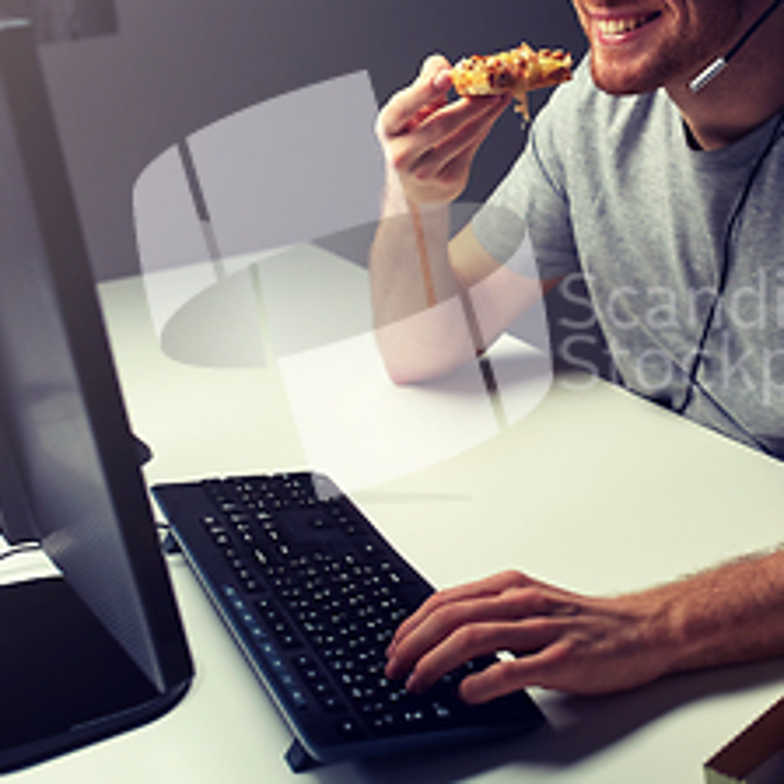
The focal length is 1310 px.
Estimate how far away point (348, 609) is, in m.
1.004
